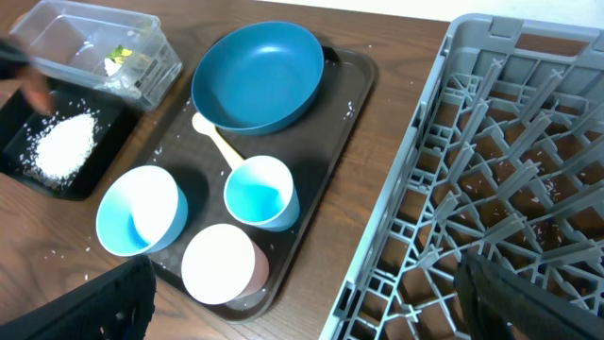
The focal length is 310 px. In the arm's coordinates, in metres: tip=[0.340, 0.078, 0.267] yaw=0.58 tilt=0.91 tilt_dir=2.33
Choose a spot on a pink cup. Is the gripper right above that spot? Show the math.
Pink cup: pixel (225, 263)
Where the gripper would land: (350, 307)
Offset right in the image ≈ -0.120 m
Offset up in the image ≈ 0.041 m
Image right, in the arm's axes = (cos(yaw), sin(yaw)) = (cos(0.58), sin(0.58)) = (0.836, 0.548)
Image up, in the arm's axes = (-sin(yaw), cos(yaw)) = (-0.548, 0.836)
Move = offset right * image right + offset up * image up = -0.120 * (0.836, 0.548) + 0.041 * (-0.548, 0.836) = (-0.123, -0.031) m
Target = tip + move = (0.340, 0.078) + (-0.123, -0.031) = (0.217, 0.047) m
Distance to move = sqrt((-0.123)^2 + (-0.031)^2) = 0.127 m
Lined up (within 0.02 m)? 0.127 >= 0.02, so no
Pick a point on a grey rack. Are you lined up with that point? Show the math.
Grey rack: pixel (497, 163)
Where the gripper would land: (350, 307)
Offset right in the image ≈ 0.175 m
Offset up in the image ≈ 0.154 m
Image right, in the arm's axes = (cos(yaw), sin(yaw)) = (cos(0.58), sin(0.58)) = (0.836, 0.548)
Image up, in the arm's axes = (-sin(yaw), cos(yaw)) = (-0.548, 0.836)
Move = offset right * image right + offset up * image up = 0.175 * (0.836, 0.548) + 0.154 * (-0.548, 0.836) = (0.062, 0.225) m
Target = tip + move = (0.340, 0.078) + (0.062, 0.225) = (0.402, 0.303) m
Distance to move = sqrt(0.062^2 + 0.225^2) = 0.233 m
Lined up (within 0.02 m)? 0.233 >= 0.02, so no
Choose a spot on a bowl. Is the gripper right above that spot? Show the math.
Bowl: pixel (143, 209)
Where the gripper would land: (350, 307)
Offset right in the image ≈ -0.297 m
Offset up in the image ≈ 0.135 m
Image right, in the arm's axes = (cos(yaw), sin(yaw)) = (cos(0.58), sin(0.58)) = (0.836, 0.548)
Image up, in the arm's axes = (-sin(yaw), cos(yaw)) = (-0.548, 0.836)
Move = offset right * image right + offset up * image up = -0.297 * (0.836, 0.548) + 0.135 * (-0.548, 0.836) = (-0.322, -0.050) m
Target = tip + move = (0.340, 0.078) + (-0.322, -0.050) = (0.018, 0.028) m
Distance to move = sqrt((-0.322)^2 + (-0.050)^2) = 0.326 m
Lined up (within 0.02 m)? 0.326 >= 0.02, so no
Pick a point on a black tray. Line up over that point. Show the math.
Black tray: pixel (307, 145)
Where the gripper would land: (350, 307)
Offset right in the image ≈ -0.052 m
Offset up in the image ≈ 0.211 m
Image right, in the arm's axes = (cos(yaw), sin(yaw)) = (cos(0.58), sin(0.58)) = (0.836, 0.548)
Image up, in the arm's axes = (-sin(yaw), cos(yaw)) = (-0.548, 0.836)
Move = offset right * image right + offset up * image up = -0.052 * (0.836, 0.548) + 0.211 * (-0.548, 0.836) = (-0.159, 0.148) m
Target = tip + move = (0.340, 0.078) + (-0.159, 0.148) = (0.181, 0.226) m
Distance to move = sqrt((-0.159)^2 + 0.148^2) = 0.217 m
Lined up before moving (within 0.02 m)? 0.217 >= 0.02, so no
